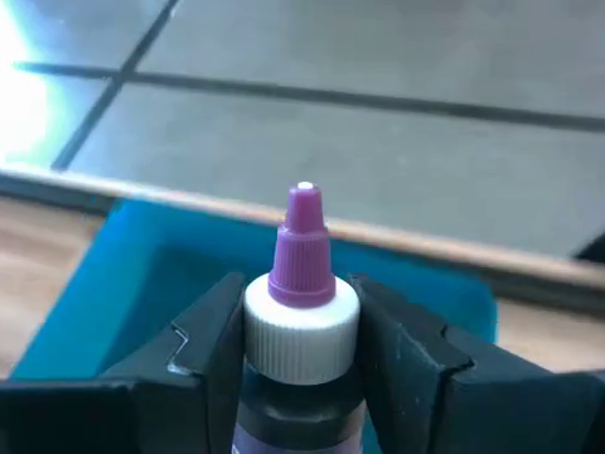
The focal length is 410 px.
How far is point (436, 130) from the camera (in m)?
1.469
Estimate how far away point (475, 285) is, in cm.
23.3
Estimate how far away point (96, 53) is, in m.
1.990
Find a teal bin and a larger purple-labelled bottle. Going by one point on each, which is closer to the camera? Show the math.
Teal bin: pixel (164, 250), depth ≈ 33.8 cm
Larger purple-labelled bottle: pixel (301, 404), depth ≈ 8.8 cm
Comparison: 8.8 < 33.8
Answer: larger purple-labelled bottle
